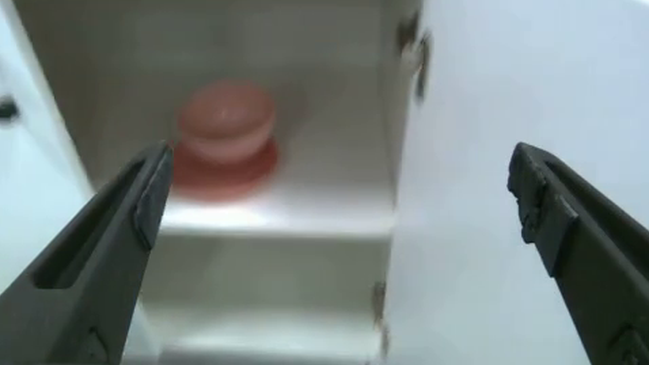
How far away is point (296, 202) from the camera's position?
0.578m

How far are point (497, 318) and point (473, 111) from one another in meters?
0.139

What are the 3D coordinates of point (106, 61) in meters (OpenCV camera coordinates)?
(-0.459, -0.252, 0.897)

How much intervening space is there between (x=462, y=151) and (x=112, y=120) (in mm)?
635

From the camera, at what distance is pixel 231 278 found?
818mm

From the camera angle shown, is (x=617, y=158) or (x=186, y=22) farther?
(x=186, y=22)

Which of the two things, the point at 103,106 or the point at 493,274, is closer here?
the point at 493,274

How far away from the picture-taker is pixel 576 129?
0.675 ft

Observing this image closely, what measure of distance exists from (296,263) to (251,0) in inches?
20.03

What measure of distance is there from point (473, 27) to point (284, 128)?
17.41 inches

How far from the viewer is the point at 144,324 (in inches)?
27.04

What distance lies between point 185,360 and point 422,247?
1.959ft

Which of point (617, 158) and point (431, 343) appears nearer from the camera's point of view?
point (617, 158)

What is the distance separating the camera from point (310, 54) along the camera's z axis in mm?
888

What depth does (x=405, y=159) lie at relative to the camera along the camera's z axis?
462 mm

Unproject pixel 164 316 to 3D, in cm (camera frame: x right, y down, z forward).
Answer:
(-28.3, 23.6, 77.1)

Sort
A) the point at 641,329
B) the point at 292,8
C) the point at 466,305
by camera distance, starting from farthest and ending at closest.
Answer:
the point at 292,8, the point at 466,305, the point at 641,329

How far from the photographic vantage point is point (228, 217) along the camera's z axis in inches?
22.21

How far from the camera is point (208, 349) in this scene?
741mm

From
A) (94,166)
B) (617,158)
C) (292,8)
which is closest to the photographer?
(617,158)

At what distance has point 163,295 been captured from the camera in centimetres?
79.9

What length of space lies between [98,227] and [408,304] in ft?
1.500

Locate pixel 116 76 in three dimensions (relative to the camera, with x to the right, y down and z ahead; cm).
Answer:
(-41.3, -20.8, 84.5)
